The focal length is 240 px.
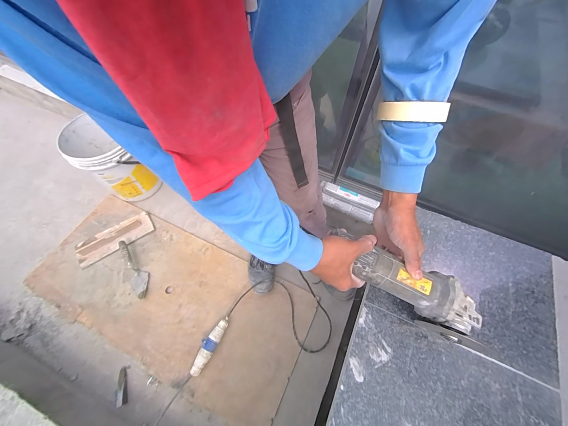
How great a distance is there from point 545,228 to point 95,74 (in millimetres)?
1171

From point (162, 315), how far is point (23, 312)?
0.60 metres

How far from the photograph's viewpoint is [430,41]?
0.27 meters

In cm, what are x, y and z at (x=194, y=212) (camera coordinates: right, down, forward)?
(-47.0, -0.2, 125.8)

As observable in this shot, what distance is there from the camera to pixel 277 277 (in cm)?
106.2

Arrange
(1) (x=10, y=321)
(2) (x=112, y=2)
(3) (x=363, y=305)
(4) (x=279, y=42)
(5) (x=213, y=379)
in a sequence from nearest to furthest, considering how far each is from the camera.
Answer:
1. (2) (x=112, y=2)
2. (4) (x=279, y=42)
3. (3) (x=363, y=305)
4. (5) (x=213, y=379)
5. (1) (x=10, y=321)

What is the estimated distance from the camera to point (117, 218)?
3.940ft

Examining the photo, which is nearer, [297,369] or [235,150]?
[235,150]

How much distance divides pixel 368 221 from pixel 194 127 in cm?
89.0

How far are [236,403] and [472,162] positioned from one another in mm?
1181

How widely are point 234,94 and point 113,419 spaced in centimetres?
117.5

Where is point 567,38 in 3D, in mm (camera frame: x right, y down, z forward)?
(1173, -722, 993)

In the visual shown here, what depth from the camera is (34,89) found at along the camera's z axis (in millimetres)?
1431

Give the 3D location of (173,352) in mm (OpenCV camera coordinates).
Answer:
(-433, 548, 939)

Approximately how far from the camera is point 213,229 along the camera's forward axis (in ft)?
3.93

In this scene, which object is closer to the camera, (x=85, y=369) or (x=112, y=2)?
(x=112, y=2)

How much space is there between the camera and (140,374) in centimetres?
93.1

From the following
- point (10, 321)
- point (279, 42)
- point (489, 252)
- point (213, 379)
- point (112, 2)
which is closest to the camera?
point (112, 2)

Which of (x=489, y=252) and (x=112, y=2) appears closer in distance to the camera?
(x=112, y=2)

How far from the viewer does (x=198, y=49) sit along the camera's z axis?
154 millimetres

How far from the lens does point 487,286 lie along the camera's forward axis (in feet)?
1.55

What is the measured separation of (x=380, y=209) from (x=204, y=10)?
0.36 metres

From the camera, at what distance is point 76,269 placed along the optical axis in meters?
1.10
